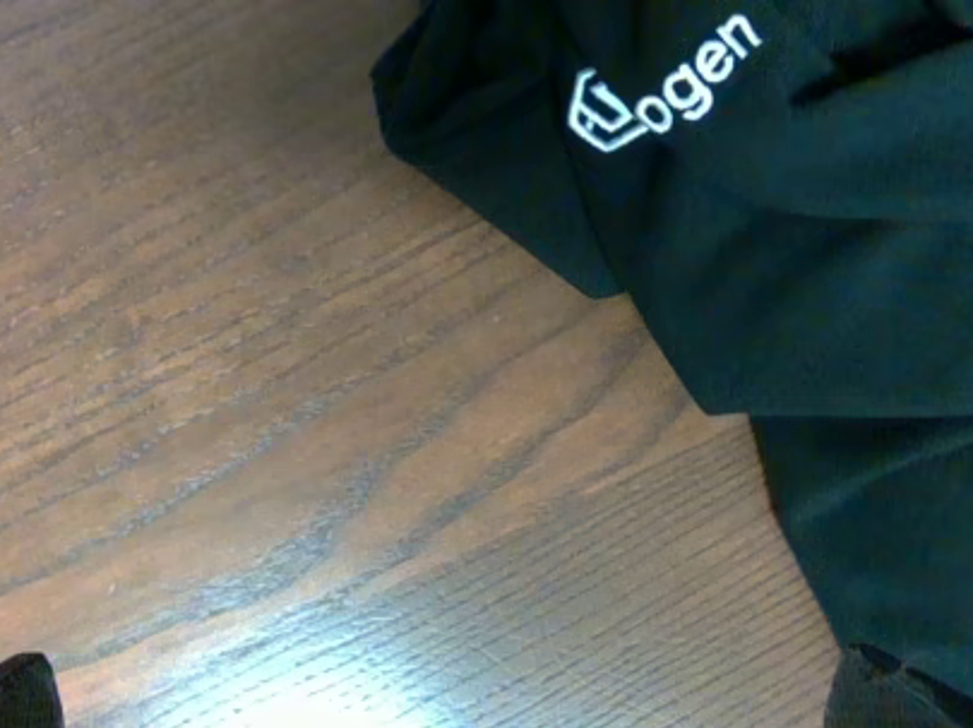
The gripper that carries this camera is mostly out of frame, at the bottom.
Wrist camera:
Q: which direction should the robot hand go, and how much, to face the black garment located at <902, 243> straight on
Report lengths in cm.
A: right 12.3 centimeters, then up 3.0 centimeters
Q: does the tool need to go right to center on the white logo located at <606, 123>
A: yes
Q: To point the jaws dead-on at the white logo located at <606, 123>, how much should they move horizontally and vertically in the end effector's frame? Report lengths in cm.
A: right 4.3 centimeters, then up 6.0 centimeters
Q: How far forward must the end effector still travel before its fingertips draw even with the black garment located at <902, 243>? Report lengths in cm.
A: 13.7 centimeters
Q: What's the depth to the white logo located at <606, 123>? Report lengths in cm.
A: 20.0 centimeters
